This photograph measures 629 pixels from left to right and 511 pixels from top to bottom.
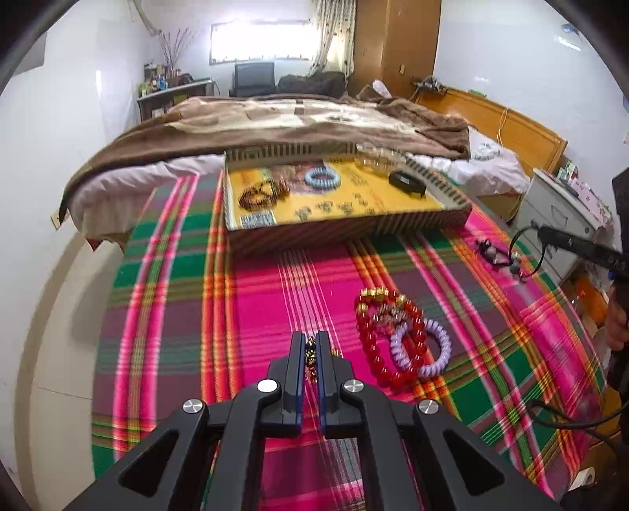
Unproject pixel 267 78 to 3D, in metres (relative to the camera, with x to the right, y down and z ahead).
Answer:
(-0.461, -2.054, 1.878)

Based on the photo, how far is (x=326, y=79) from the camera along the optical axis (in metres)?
1.85

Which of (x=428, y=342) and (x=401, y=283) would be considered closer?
(x=428, y=342)

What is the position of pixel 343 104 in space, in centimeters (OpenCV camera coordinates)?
(23.7, -126.9, 146.4)

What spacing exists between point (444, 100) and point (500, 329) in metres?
2.13

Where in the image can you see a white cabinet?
(558, 220)

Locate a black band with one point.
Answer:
(407, 182)

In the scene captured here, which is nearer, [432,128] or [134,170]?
[134,170]

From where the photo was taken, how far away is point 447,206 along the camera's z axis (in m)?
0.33

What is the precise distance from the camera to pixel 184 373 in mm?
145

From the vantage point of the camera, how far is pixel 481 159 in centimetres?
85.4

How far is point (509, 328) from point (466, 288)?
68mm

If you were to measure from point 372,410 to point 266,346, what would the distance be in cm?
11.4

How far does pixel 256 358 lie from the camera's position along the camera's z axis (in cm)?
16.1

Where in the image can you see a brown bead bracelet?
(260, 195)

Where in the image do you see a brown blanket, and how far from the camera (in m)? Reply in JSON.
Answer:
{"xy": [275, 122], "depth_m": 0.799}

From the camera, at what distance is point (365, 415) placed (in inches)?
2.53

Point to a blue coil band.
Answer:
(321, 177)

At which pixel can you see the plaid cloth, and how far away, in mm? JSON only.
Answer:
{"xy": [177, 315], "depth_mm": 177}

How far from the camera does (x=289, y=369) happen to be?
0.294 feet

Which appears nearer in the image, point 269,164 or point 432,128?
point 269,164

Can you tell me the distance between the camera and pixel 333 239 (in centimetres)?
24.6

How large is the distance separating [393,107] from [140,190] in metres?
1.67
